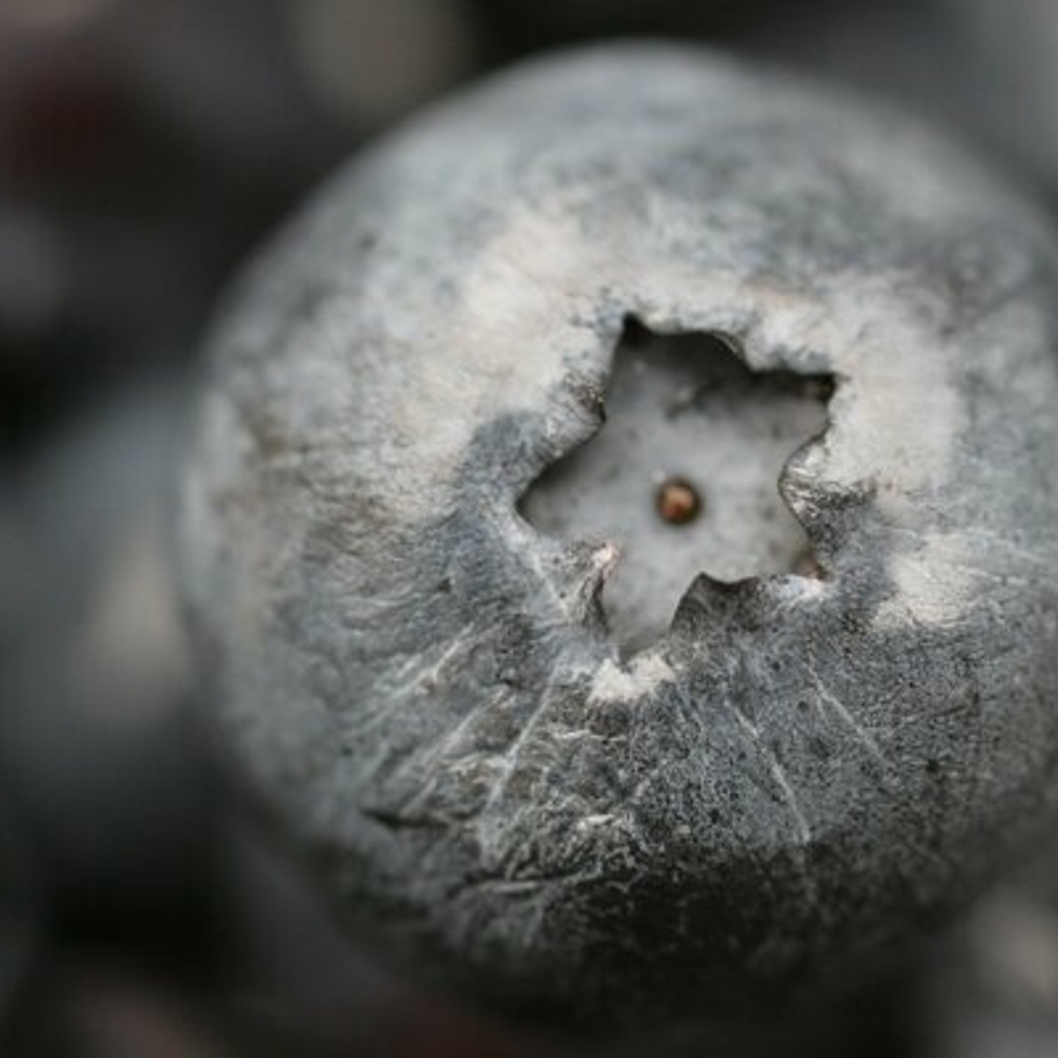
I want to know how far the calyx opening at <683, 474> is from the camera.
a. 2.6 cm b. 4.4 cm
b.
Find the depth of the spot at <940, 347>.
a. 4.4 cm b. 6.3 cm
a.
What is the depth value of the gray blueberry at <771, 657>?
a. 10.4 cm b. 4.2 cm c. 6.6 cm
b.
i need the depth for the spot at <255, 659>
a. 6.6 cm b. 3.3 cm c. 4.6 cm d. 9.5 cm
c.
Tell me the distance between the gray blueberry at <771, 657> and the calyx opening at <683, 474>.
0.3 cm.
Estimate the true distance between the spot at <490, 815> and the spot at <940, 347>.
1.0 cm.
